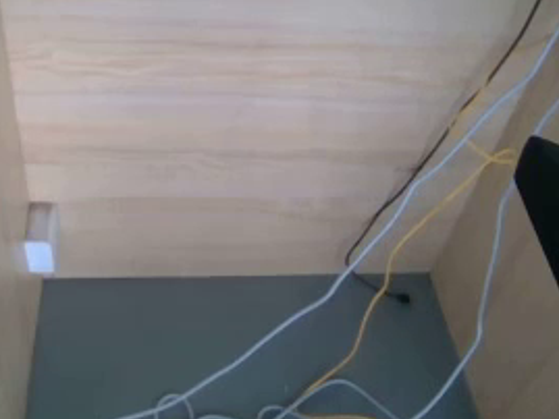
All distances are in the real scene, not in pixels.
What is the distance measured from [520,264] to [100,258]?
26.67 inches

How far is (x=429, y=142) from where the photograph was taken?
111.2cm

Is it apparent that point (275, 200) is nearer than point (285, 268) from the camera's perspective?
Yes

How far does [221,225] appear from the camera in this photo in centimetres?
118.3

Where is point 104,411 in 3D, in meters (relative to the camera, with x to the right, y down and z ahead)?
(-0.277, 0.322, 1.099)

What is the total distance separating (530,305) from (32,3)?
0.81 metres

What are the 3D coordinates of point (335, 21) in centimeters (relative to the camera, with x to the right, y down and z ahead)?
(7.2, -24.4, 92.0)

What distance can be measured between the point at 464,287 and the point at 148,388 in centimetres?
55.7

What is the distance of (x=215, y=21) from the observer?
2.917 feet

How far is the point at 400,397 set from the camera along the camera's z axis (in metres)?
1.20

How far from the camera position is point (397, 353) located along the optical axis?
1.24m

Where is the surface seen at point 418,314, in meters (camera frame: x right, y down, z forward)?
(0.246, 0.190, 1.299)

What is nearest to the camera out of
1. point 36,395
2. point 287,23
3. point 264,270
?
point 287,23

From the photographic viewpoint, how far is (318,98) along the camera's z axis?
1011 millimetres

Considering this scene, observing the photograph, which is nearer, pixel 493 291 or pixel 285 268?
pixel 493 291

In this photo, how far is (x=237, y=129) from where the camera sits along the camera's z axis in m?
1.03

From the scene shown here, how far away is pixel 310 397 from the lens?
3.836ft

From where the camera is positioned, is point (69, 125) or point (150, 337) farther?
point (150, 337)

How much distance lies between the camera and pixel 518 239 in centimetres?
108.7

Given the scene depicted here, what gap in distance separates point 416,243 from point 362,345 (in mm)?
206

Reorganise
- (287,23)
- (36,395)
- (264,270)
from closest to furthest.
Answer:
(287,23) < (36,395) < (264,270)

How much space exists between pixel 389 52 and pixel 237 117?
0.752 feet

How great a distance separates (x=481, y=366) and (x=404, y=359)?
123 millimetres
